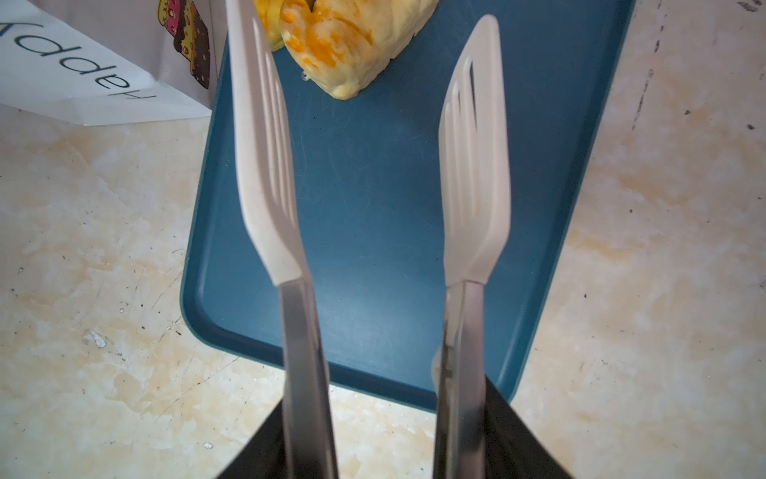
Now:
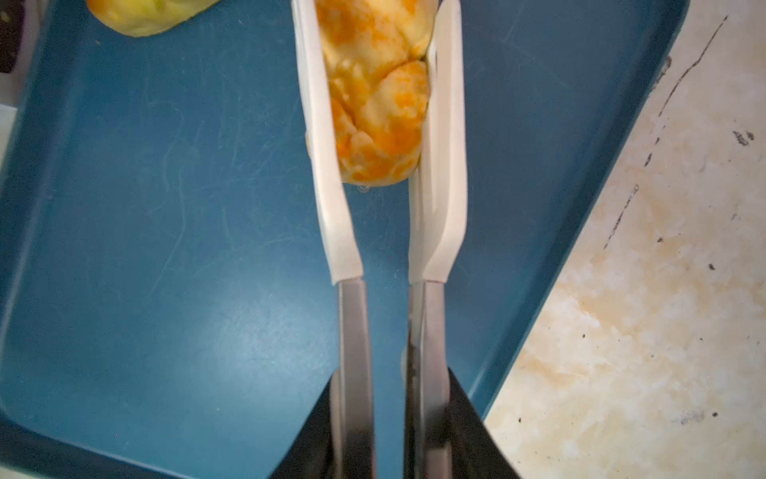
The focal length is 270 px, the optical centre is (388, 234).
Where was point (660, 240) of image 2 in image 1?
[687, 112]
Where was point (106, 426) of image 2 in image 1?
[268, 321]
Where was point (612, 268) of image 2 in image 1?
[645, 145]
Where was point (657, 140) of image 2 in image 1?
[662, 28]
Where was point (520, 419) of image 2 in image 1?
[585, 295]
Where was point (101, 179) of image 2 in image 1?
hidden
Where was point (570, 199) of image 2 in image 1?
[589, 92]
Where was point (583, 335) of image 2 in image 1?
[630, 210]
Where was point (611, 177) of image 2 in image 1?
[624, 68]
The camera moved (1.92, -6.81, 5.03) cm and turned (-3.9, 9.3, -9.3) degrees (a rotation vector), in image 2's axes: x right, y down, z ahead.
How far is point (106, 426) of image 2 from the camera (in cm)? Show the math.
Same point in image 1: (268, 321)
Lens distortion: small, but non-square pixels can throw off triangulation
Depth ≈ 15.0 cm
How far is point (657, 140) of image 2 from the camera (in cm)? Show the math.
Same point in image 1: (662, 28)
Lens distortion: small, but non-square pixels can throw off triangulation
Depth ≈ 16.6 cm
